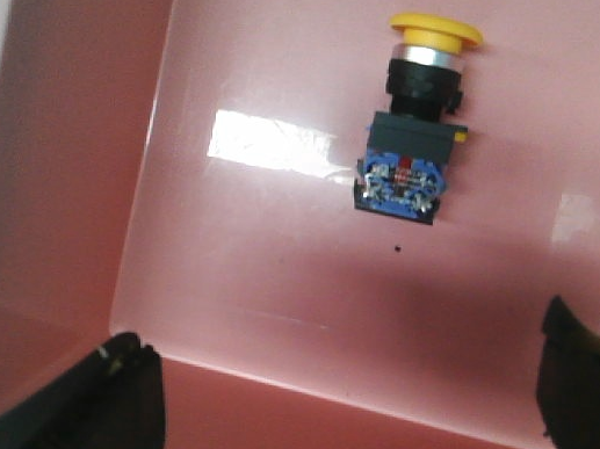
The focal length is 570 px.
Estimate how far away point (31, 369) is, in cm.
21.2
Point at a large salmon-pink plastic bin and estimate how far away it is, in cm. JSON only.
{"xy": [351, 349], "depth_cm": 26.0}
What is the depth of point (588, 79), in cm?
24.4
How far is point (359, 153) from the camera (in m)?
0.252
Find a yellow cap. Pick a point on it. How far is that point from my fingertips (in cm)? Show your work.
Where the fingertips would meet: at (350, 370), depth ≈ 11.7 cm
Yellow cap: at (429, 30), depth ≈ 21.5 cm
Ahead = object depth − fingertip depth = 21.5 − 11.7 = 9.8 cm
Right of the fingertips ≈ 3.2 cm
Down from the fingertips ≈ -10.1 cm
Straight-line distance = √(ahead² + right² + down²) = √(9.8² + 3.2² + (-10.1)²) = 14.4 cm
